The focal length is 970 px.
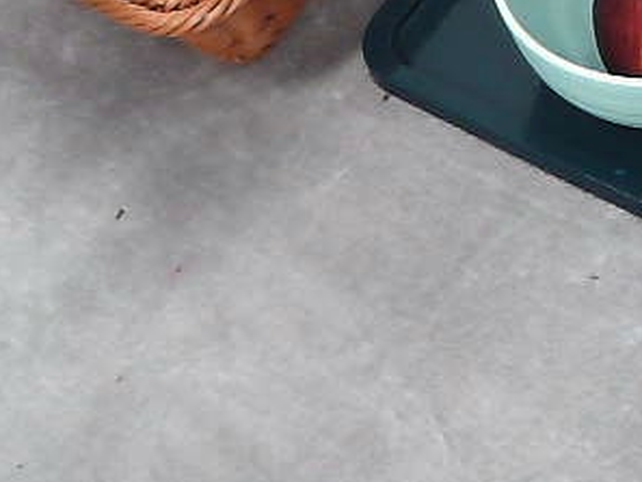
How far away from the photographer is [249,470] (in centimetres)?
33.7

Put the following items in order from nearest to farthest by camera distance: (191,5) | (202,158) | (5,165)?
(191,5) → (202,158) → (5,165)

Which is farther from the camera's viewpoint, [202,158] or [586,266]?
[202,158]

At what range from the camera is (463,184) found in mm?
372

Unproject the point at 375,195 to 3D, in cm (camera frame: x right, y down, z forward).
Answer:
(2.1, -1.8, 38.1)

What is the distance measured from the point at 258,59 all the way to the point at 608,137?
158mm

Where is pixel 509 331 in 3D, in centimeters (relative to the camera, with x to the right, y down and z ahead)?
(6.5, 3.1, 33.5)

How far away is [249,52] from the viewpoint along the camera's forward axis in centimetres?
42.8

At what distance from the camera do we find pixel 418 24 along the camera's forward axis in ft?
1.36

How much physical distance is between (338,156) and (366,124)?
18mm

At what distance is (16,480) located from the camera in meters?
0.36

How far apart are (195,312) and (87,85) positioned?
142mm

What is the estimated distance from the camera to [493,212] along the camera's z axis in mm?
362

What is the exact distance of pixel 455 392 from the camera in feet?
1.08

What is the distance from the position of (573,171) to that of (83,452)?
20.9 centimetres

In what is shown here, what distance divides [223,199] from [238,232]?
1.9cm

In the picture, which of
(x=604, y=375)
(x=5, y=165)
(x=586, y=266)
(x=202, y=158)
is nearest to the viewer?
(x=604, y=375)

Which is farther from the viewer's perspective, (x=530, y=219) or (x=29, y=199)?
(x=29, y=199)

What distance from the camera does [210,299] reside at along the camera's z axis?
37.9 cm

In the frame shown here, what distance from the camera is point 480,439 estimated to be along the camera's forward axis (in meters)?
0.32

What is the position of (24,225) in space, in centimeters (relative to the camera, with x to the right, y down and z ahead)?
(-12.9, -0.6, 42.8)

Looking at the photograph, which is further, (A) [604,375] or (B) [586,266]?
(B) [586,266]

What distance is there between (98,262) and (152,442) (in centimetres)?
8.8
